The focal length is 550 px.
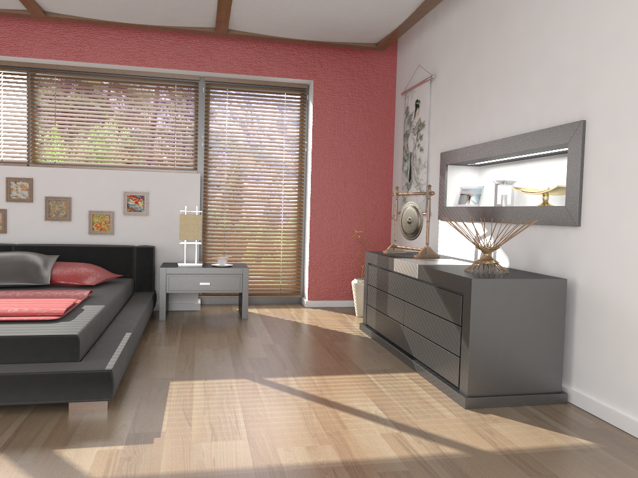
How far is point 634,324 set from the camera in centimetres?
233

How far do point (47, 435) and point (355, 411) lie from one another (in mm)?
1265

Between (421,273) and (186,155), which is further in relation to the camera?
(186,155)

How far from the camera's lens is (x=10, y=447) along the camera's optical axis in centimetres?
203

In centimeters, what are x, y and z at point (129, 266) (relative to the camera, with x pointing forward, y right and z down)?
(455, -156, 23)

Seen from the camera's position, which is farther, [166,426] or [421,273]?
[421,273]

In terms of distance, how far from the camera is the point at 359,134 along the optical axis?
5191mm

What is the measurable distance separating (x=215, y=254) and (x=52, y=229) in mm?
1403

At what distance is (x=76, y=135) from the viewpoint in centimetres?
484

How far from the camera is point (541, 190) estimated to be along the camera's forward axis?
3061mm

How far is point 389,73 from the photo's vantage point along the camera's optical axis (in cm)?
522

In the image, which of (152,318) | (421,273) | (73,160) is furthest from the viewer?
(73,160)

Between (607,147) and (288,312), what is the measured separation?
3.06m

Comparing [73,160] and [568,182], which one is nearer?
[568,182]

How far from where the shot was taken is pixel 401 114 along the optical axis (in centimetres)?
509

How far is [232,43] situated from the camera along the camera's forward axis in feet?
16.1

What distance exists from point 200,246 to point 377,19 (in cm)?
252

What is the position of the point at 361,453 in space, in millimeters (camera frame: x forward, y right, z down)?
(2061, 157, 801)

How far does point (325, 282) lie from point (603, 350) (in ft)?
9.73

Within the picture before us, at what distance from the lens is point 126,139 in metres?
4.92

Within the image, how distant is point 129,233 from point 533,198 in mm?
3217

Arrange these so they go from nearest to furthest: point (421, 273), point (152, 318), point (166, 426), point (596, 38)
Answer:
point (166, 426) < point (596, 38) < point (421, 273) < point (152, 318)

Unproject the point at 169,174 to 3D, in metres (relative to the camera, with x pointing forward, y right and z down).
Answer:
(4.75, -1.29, -0.55)
